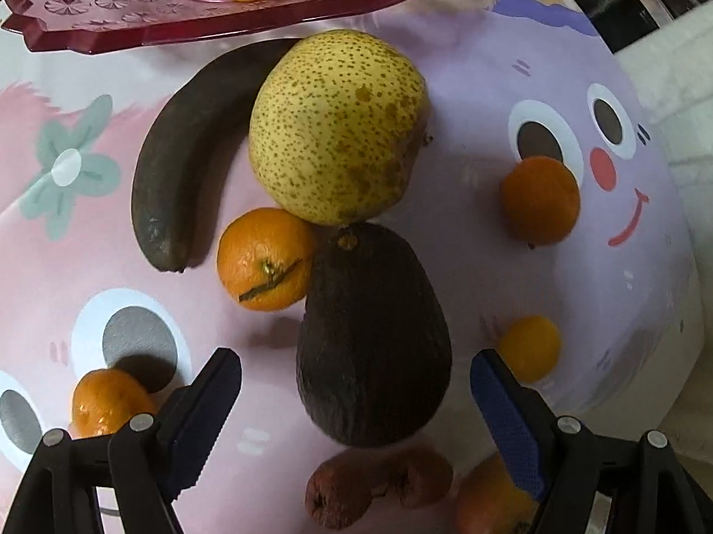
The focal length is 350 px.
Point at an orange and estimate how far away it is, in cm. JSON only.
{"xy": [267, 260], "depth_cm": 11.5}
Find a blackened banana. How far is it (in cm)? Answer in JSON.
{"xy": [181, 147], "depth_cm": 11.8}
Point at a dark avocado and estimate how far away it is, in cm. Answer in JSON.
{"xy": [373, 337], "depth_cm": 10.1}
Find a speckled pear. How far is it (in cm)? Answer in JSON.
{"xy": [336, 125], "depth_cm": 9.1}
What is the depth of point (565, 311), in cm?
17.6
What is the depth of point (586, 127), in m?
0.192
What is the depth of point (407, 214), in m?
0.160
